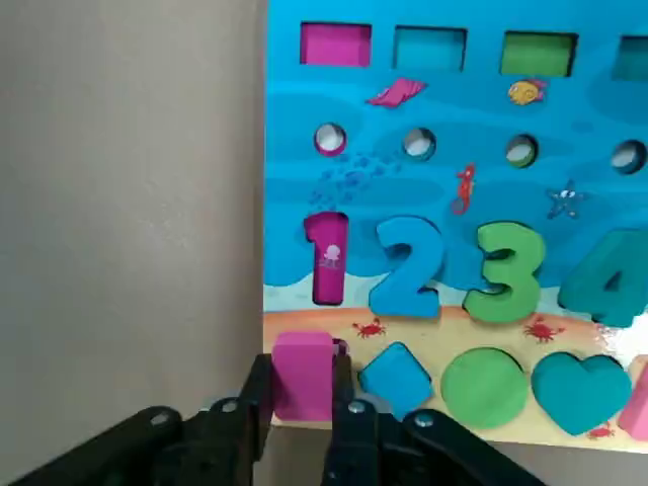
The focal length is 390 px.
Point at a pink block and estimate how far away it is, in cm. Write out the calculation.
Location: (303, 375)
Opposite edges: (303, 331), (303, 421)
Apparent size = 421 - 331 = 90 px
Real size ~ 3.2 cm
Distance from the camera = focal length * real size / apparent size = 390 * 3.2 / 90 = 13.9 cm
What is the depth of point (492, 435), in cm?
17.3
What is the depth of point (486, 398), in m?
0.165
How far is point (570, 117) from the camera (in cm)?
13.9
